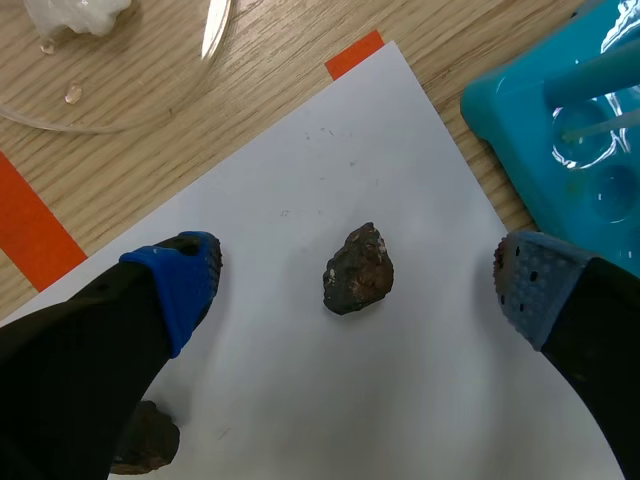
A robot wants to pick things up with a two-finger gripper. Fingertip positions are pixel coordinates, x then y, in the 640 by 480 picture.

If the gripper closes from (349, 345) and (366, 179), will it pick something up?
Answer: Yes

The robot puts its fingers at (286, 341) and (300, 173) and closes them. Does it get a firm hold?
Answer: No

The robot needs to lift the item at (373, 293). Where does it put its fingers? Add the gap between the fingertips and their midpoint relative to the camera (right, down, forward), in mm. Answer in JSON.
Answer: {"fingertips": [[289, 260], [416, 269]], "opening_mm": 41, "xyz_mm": [9, 6, 124]}

